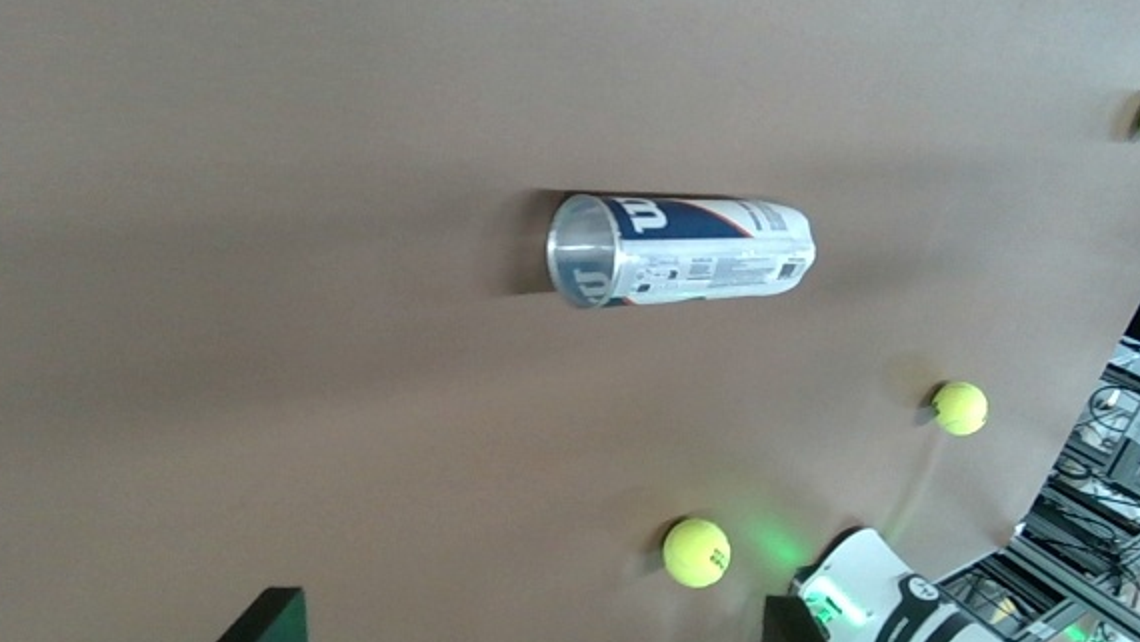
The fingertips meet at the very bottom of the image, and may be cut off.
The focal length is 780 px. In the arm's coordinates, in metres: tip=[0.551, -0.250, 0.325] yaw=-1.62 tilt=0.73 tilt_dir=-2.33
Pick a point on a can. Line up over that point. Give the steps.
Can: pixel (621, 251)
Spot straight below the gripper: (209, 205)
Offset right in the image ≈ 0.221 m
Offset up in the image ≈ -0.063 m
Image right, in the arm's axes = (cos(yaw), sin(yaw)) = (cos(-1.62), sin(-1.62)) = (-0.049, -0.999)
Image up, in the arm's axes = (-sin(yaw), cos(yaw)) = (0.999, -0.049)
Move = offset right · image right + offset up · image up = 0.221 · (-0.049, -0.999) + (-0.063) · (0.999, -0.049) = (-0.074, -0.218) m
Target = tip + move = (0.551, -0.250) + (-0.074, -0.218) = (0.477, -0.468) m
Length of the move = √((-0.074)² + (-0.218)²) = 0.230 m
Lined up already (within 0.02 m)? 0.230 ≥ 0.02, so no
